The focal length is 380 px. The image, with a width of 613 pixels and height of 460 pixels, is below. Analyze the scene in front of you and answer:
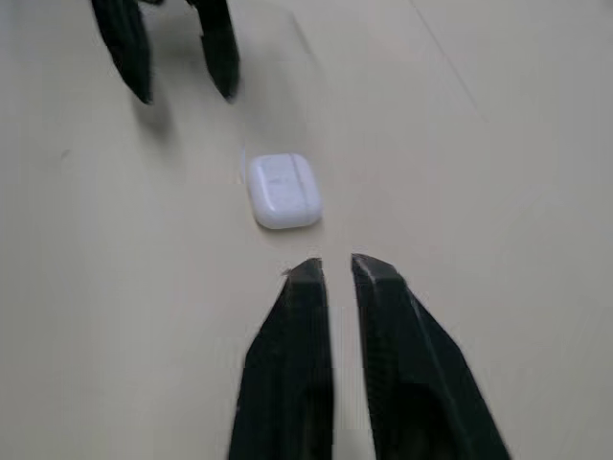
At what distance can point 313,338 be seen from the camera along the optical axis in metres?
0.07

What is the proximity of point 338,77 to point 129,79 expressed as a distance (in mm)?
164

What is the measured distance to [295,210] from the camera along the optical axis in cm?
22.4

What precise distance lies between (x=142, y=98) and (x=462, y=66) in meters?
0.29

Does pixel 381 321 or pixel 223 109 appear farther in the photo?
pixel 223 109

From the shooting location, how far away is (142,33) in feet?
0.68

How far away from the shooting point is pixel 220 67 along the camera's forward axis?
10.42 inches

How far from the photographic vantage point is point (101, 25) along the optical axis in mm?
204

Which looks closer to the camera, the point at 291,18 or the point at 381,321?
the point at 381,321

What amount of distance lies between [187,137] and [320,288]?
201 millimetres

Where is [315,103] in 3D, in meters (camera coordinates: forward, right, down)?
(0.285, 0.006, -0.097)

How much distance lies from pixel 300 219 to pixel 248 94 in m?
0.11

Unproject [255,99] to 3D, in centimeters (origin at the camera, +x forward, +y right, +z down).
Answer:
(27.1, -3.8, -9.5)

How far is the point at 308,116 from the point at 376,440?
240mm

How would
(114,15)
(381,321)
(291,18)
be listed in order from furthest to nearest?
(291,18) > (114,15) > (381,321)

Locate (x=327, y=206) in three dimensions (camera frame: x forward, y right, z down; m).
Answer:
(0.240, 0.012, -0.016)

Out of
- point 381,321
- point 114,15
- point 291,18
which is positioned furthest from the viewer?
point 291,18

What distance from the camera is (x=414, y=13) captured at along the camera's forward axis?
378 millimetres

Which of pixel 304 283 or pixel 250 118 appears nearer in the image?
pixel 304 283

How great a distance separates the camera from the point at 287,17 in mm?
327

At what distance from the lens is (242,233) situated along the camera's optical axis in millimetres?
221

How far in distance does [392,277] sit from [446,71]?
0.33 m

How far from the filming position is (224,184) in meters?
0.23
